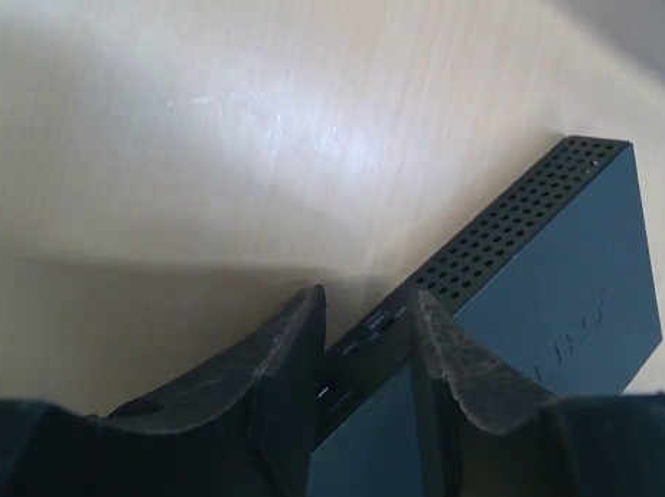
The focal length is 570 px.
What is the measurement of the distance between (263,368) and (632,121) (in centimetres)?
19.7

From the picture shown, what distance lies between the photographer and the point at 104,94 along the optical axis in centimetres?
11.5

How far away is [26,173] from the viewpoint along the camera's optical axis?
0.364 ft

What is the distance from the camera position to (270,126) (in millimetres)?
135

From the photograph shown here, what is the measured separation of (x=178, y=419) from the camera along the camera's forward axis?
6.8cm

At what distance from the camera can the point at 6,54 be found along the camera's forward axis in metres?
0.10

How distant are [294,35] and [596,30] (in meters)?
0.12

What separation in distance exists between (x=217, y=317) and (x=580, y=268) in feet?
0.38

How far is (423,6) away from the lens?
151mm

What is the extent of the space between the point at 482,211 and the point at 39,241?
0.12m

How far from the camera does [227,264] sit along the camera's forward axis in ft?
0.45

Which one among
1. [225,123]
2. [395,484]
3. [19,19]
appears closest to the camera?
[19,19]

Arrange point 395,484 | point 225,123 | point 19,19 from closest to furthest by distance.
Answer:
point 19,19
point 225,123
point 395,484

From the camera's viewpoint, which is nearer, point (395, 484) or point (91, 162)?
point (91, 162)

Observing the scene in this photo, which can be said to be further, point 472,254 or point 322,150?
point 472,254

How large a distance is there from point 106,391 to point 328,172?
73mm

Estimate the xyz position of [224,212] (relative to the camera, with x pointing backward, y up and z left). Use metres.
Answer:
(-0.134, 0.008, 0.025)

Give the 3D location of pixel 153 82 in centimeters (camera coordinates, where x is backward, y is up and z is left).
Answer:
(-11.9, 3.4, 3.7)

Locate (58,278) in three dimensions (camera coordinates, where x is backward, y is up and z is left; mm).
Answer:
(-119, -6, 55)

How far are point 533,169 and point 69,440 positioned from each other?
176 mm

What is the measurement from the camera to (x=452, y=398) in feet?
0.25

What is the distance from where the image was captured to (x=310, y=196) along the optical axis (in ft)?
0.48
